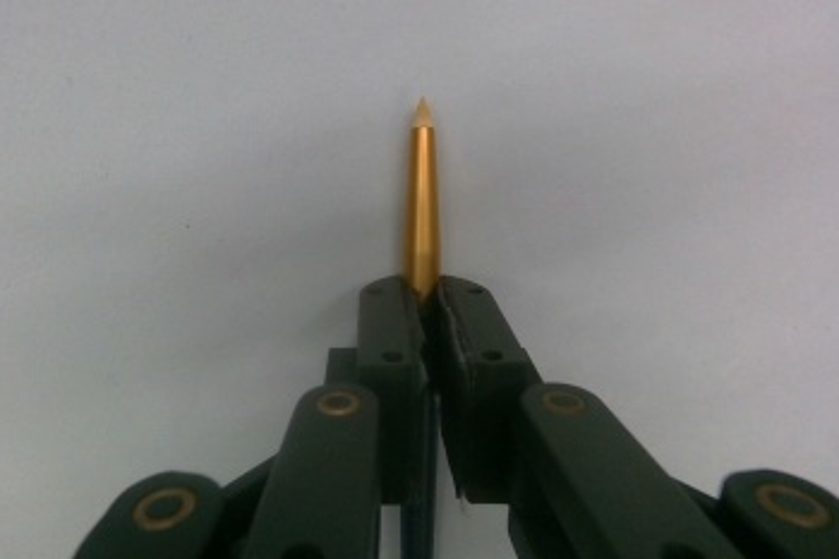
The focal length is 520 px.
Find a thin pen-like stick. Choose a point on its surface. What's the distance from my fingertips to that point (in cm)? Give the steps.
Where the fingertips would meet: pixel (416, 323), depth ≈ 11.4 cm
Thin pen-like stick: pixel (423, 190), depth ≈ 9.9 cm
Ahead = object depth - fingertip depth = 9.9 - 11.4 = -1.5 cm
Right of the fingertips ≈ 0.0 cm
Down from the fingertips ≈ -2.6 cm
Distance = √(ahead² + right² + down²) = √((-1.5)² + 0.0² + (-2.6)²) = 3.0 cm
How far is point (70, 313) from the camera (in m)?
0.099
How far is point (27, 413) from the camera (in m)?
0.102
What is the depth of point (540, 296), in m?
0.107
